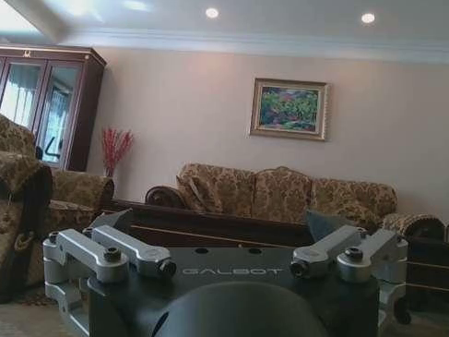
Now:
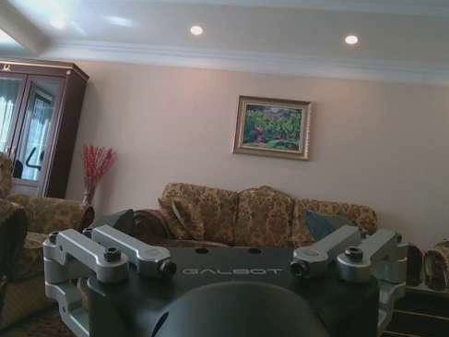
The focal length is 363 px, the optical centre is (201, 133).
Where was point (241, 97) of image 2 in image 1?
[256, 79]
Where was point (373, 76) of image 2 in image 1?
[391, 56]
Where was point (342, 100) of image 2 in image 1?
[359, 80]
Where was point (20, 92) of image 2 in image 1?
[40, 77]
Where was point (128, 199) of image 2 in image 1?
[146, 180]
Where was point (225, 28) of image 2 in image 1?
[240, 9]
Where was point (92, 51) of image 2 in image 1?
[109, 38]
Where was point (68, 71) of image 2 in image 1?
[87, 56]
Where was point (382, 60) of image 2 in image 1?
[399, 40]
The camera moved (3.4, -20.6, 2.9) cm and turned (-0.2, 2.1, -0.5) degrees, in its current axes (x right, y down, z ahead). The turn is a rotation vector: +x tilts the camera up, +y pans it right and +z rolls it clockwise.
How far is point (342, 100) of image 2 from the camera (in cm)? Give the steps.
In image 1: (359, 80)
Lens distortion: small
With the camera's turn undone = (359, 80) rotated by (0.2, -2.1, 0.5) degrees = (344, 81)
Shift in y = 81 - 100 = -19 px
Pixels from centre = 81 - 133 = -52 px
Depth = (focal length · move down - pixels from centre · move ahead) / shift = (363 · (-20.6) - (-52) · 2.9) / (-19) = (-7477.8 - (-150.8)) / (-19) = -7327 / (-19) = 385.6 cm
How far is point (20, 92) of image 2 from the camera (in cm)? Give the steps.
In image 1: (40, 77)
Lens distortion: small
With the camera's turn undone = (40, 77) rotated by (0.2, -2.1, 0.5) degrees = (24, 73)
Shift in y = 73 - 92 = -19 px
Pixels from centre = 73 - 133 = -60 px
Depth = (focal length · move down - pixels from centre · move ahead) / shift = (363 · (-20.6) - (-60) · 2.9) / (-19) = (-7477.8 - (-174)) / (-19) = -7303.8 / (-19) = 384.4 cm
